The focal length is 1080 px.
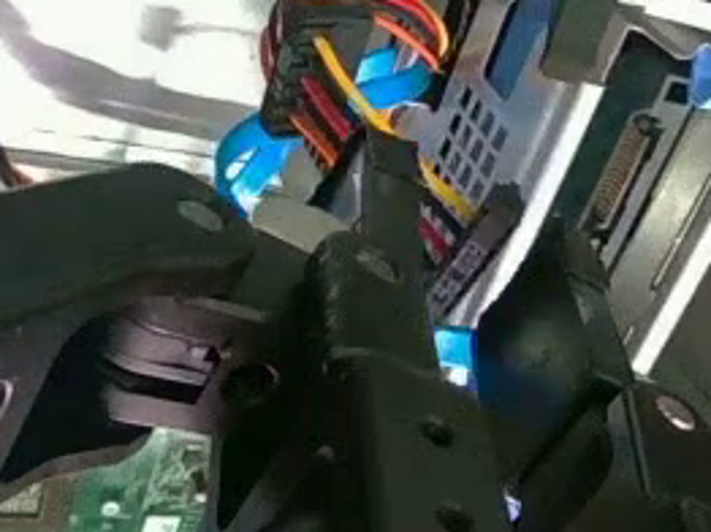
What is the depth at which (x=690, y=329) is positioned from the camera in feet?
1.01

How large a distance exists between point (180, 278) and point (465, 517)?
0.04m

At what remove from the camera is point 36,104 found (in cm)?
32.7

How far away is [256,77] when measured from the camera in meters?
0.34

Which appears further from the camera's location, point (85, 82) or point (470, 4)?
point (85, 82)

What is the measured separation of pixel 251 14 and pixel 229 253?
0.23 metres

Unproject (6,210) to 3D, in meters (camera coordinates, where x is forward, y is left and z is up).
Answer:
(0.098, 0.031, 0.005)

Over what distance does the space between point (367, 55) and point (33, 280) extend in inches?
6.17

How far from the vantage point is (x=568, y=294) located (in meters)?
0.14

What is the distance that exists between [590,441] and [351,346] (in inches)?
1.36

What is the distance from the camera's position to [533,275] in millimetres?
149

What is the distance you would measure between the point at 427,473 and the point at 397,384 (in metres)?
0.01

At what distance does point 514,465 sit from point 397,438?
0.05m

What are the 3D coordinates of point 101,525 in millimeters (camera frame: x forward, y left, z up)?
(407, 96, -98)

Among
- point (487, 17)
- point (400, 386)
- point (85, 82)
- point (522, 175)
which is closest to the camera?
point (400, 386)

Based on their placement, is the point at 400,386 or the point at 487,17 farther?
the point at 487,17

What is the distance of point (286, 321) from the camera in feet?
0.38

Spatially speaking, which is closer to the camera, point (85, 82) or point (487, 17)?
point (487, 17)

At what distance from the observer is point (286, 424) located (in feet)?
0.37

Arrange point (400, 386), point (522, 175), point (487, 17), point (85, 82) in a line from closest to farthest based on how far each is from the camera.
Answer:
point (400, 386), point (522, 175), point (487, 17), point (85, 82)

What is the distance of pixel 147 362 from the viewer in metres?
0.11

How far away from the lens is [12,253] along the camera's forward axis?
92mm

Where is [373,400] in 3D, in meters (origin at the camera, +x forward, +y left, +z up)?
(0.091, -0.002, -0.011)
